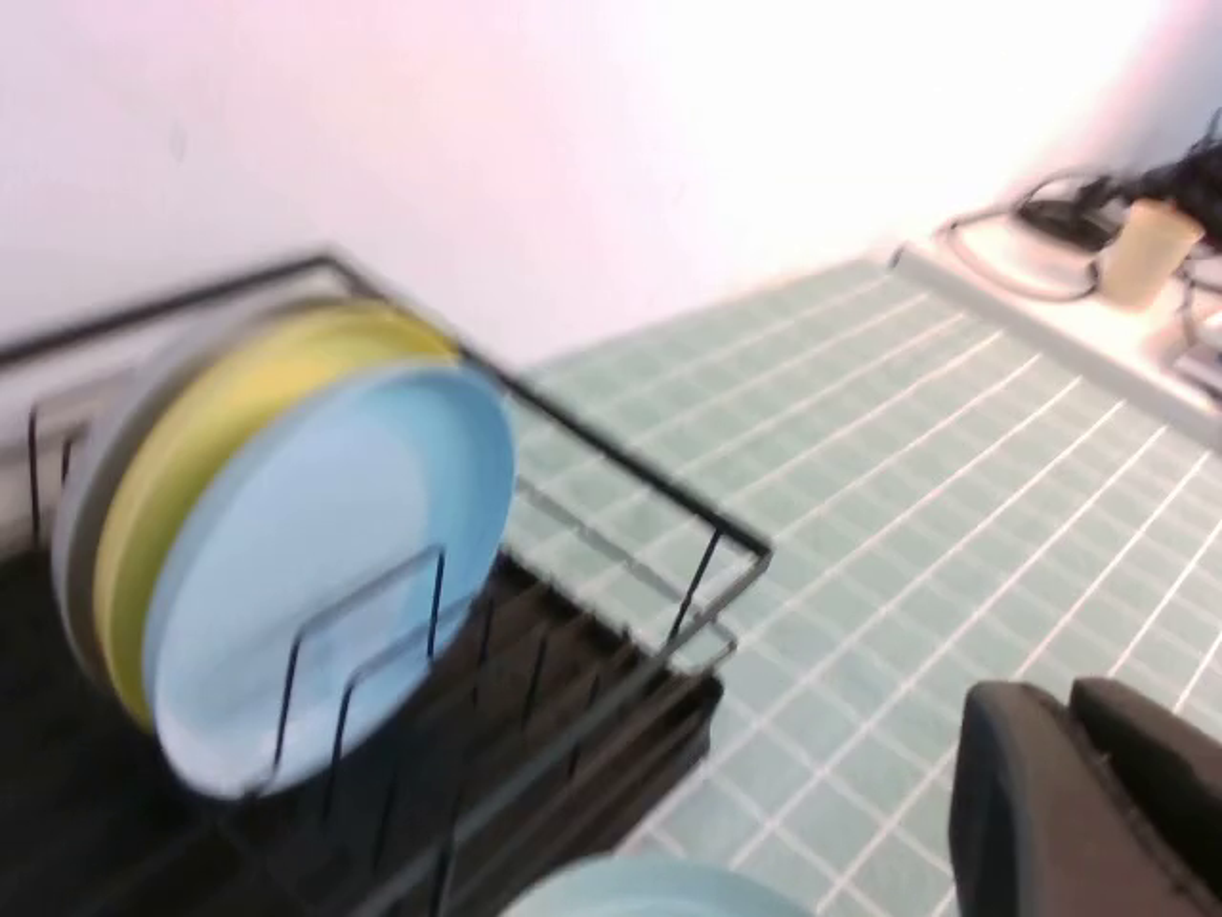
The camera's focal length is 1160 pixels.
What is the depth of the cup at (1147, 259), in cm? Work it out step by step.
True size ≈ 7.1 cm
Opposite edges: (1117, 239), (1173, 276)
Apparent size = √((1173 - 1117)² + (276 - 239)²) = 67 px
Depth = focal length × true size / apparent size = 1160 × 7.1 / 67 = 122.9 cm
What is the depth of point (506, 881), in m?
0.483
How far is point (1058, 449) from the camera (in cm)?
98.3
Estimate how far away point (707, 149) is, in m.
0.881
